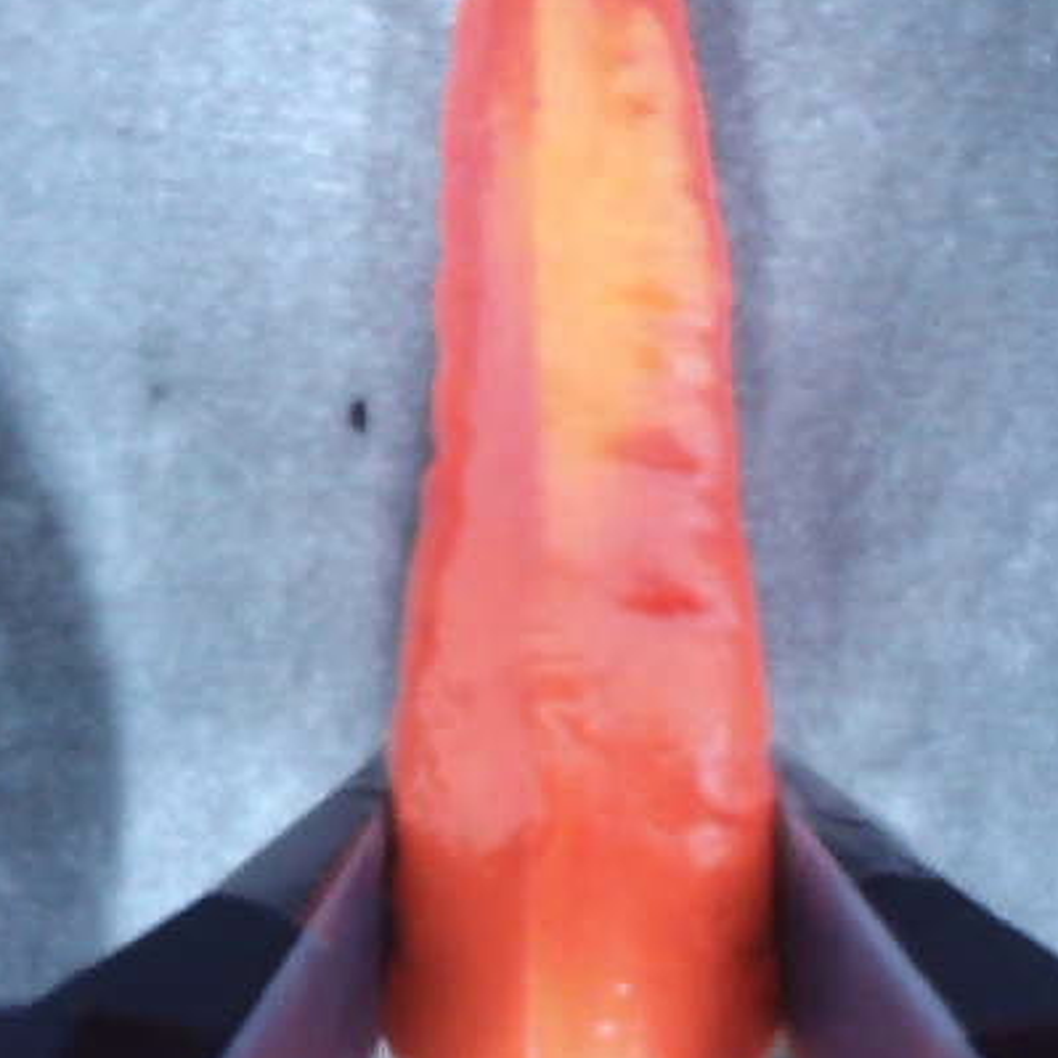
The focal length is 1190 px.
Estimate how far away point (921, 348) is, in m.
0.137
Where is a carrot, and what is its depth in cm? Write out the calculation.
Location: (576, 613)
Opposite edges: (414, 548), (746, 548)
Span in pixels = 746 - 414 = 332 px
Actual span: about 3.2 cm
Depth = focal length * actual span / span in pixels = 1190 * 3.2 / 332 = 11.5 cm
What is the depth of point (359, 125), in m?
0.139
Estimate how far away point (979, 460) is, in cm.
13.7
